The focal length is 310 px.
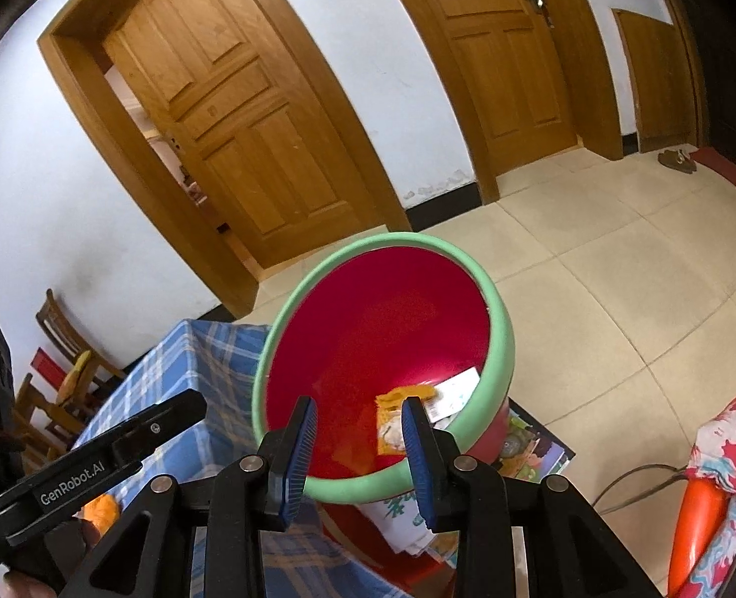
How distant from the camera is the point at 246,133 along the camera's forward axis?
123.1 centimetres

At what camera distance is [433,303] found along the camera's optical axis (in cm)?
35.1

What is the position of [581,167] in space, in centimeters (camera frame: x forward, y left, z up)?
(122.4, -111.4, 71.7)

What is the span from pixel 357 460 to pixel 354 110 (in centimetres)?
111.1

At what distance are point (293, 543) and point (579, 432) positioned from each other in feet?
2.115

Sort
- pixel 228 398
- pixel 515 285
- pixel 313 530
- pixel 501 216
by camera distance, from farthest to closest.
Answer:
pixel 501 216
pixel 515 285
pixel 228 398
pixel 313 530

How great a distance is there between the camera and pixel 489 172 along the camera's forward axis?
120.5cm

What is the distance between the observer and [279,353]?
321mm

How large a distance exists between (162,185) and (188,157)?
267 millimetres

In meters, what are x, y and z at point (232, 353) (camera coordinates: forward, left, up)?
(0.480, 0.229, -0.089)

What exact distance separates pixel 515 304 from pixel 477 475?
0.900m

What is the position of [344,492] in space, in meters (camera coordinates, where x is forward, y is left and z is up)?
(0.165, 0.014, -0.120)

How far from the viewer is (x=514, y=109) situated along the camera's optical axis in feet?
4.080

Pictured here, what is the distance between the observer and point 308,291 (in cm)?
33.8

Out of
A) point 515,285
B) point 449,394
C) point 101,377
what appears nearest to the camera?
point 449,394

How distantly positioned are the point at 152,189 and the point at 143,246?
290 millimetres

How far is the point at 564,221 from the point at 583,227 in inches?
3.35

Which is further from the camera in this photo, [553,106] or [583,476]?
[553,106]

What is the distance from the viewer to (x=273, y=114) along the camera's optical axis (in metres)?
1.168

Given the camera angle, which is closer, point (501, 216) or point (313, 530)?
point (313, 530)

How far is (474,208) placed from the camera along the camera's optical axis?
1311mm

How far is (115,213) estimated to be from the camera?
1.035 meters

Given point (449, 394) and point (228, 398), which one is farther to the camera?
point (449, 394)
